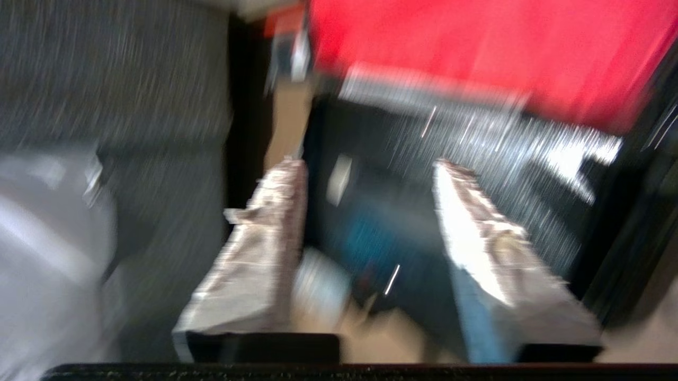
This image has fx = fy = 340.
<question>Need the closer of pixel column 36, row 198 and pixel column 516, row 207 to the camera.</question>
<answer>pixel column 516, row 207</answer>
<question>Could you work out the distance between pixel column 558, row 63 and pixel column 580, row 177? Give it in inches.</question>
<answer>3.0</answer>
<question>Looking at this photo, is pixel column 448, row 137 or pixel column 558, row 63 farther from where the picture was taken?</question>
<answer>pixel column 448, row 137</answer>
<question>i need the depth for pixel column 387, row 143
Give it in inches.</question>
<answer>12.4</answer>
<question>How far is pixel column 452, row 101 from me, looking through this camera? Give it in inches.</question>
<answer>10.7</answer>
<question>what is distance between pixel column 36, row 198 and pixel column 448, row 137
Give it in inches.</question>
<answer>22.3</answer>
<question>Estimate how far from the lens pixel column 580, row 177 is. Give it in inches.</question>
<answer>8.5</answer>
